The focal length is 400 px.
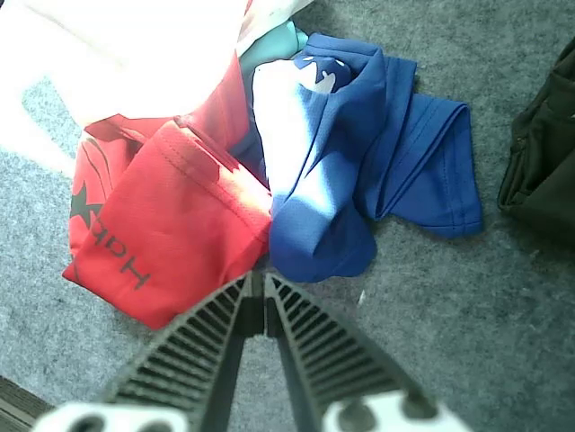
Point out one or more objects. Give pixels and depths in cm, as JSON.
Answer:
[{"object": "red shirt", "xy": [161, 224], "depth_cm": 23.3}]

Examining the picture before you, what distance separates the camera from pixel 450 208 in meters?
0.259

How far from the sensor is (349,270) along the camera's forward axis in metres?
0.268

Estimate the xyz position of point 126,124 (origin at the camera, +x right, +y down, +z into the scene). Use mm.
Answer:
(-90, -52, 230)

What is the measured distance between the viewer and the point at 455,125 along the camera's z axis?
10.35 inches

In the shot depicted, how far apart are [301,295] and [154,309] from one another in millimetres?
161

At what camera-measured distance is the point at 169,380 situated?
8.6 cm

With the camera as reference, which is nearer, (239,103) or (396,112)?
(239,103)

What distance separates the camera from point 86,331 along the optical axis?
1.048 ft

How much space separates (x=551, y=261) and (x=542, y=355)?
0.059 metres

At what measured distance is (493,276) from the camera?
10.40 inches

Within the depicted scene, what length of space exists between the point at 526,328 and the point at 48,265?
1.158 ft

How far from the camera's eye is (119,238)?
0.240m

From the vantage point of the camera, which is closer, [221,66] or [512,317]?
[221,66]

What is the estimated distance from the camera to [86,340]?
319mm

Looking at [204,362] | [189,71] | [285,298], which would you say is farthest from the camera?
[189,71]

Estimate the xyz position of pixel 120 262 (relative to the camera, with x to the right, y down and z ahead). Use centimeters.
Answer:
(-10.0, 2.7, 24.5)

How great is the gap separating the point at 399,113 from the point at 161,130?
0.152 m
